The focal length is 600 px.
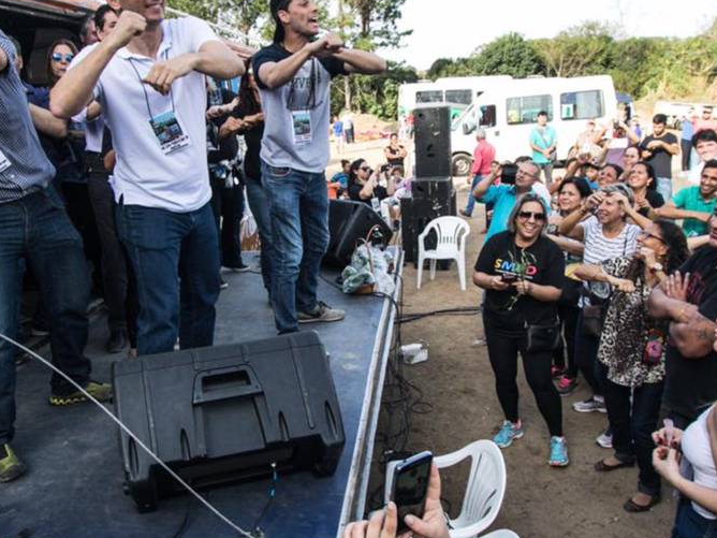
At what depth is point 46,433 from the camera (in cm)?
267

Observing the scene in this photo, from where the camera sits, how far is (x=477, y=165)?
11.0 meters

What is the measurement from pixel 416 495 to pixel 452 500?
7.41 ft

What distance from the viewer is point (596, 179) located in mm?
6663

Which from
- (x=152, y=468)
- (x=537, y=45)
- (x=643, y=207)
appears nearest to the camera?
(x=152, y=468)

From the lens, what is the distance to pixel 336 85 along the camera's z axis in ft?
108

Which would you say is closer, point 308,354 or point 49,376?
point 308,354

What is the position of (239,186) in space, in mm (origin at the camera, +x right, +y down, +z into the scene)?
(-1086, -755, 5368)

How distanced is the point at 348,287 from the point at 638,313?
6.43 ft

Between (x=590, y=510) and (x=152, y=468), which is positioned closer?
(x=152, y=468)

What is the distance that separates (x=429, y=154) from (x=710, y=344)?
6228mm

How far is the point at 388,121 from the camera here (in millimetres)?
32701

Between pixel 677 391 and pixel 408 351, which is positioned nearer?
pixel 677 391

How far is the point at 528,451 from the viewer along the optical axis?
4173 millimetres

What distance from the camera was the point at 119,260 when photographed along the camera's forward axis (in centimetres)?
367

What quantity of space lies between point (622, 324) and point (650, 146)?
5.11 metres

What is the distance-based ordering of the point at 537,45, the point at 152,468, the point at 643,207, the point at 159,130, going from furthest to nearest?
the point at 537,45, the point at 643,207, the point at 159,130, the point at 152,468

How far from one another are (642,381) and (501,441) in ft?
3.75

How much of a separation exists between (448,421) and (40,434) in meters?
2.93

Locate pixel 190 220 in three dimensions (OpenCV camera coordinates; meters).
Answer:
(-0.74, -0.21, 2.58)

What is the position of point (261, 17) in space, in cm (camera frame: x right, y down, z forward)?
(-654, -1685, 3942)

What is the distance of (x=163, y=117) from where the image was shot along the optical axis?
244 cm

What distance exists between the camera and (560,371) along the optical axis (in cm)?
523
